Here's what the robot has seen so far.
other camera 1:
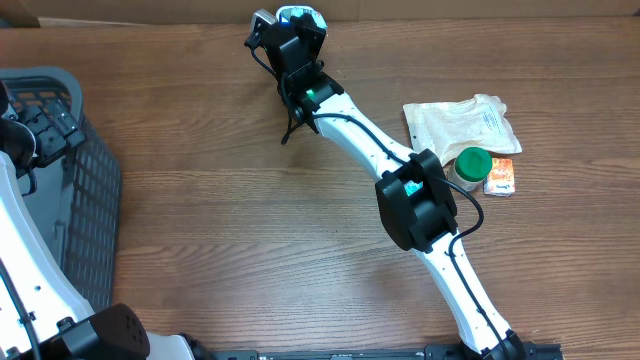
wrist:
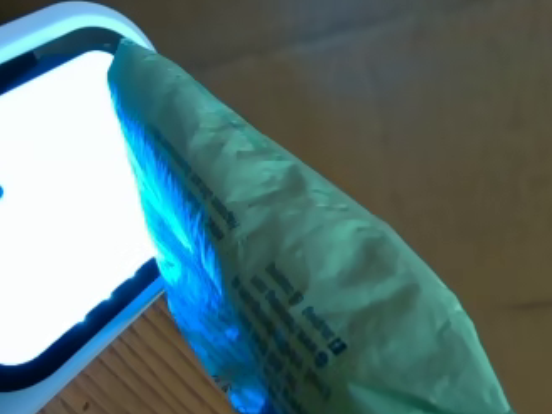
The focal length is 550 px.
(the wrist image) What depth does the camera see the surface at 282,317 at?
7.5 cm
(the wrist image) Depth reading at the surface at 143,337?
27.1 cm
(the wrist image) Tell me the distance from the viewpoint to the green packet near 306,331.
7.3 cm
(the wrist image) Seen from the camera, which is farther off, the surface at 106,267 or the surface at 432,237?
The surface at 432,237
